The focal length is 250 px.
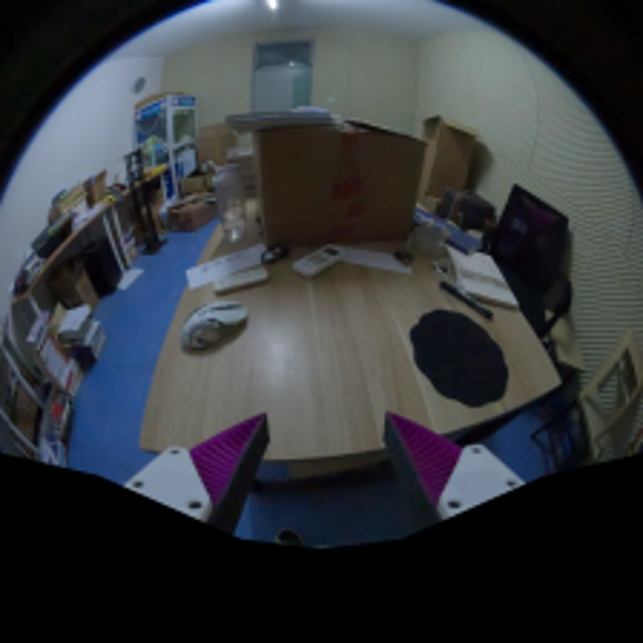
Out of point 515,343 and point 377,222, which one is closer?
point 515,343

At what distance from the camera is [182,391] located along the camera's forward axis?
0.330 meters

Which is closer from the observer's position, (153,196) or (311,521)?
(311,521)

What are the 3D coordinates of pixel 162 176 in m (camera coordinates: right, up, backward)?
(-1.971, 1.781, -2.212)

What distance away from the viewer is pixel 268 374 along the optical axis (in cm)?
36.4

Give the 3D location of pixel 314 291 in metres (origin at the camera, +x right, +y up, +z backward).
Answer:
(-0.015, 0.060, -0.503)

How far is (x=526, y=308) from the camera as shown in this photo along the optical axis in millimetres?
931

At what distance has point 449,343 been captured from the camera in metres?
0.414

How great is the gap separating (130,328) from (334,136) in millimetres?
1698

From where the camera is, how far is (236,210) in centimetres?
61.6

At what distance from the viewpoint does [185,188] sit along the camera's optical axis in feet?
8.303

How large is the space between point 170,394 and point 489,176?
8.420 feet

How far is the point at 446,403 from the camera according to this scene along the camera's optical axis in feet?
1.086

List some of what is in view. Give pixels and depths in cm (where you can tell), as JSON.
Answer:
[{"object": "dark chair", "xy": [529, 242]}, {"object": "mouse", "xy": [213, 328], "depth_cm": 38.9}, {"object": "large cardboard box", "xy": [337, 179], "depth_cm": 51.6}, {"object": "worktop", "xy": [331, 360], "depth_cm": 38.7}]

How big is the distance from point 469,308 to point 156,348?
5.079ft

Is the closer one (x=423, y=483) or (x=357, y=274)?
(x=423, y=483)

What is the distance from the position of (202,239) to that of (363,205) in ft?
7.107

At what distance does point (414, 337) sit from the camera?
0.423m
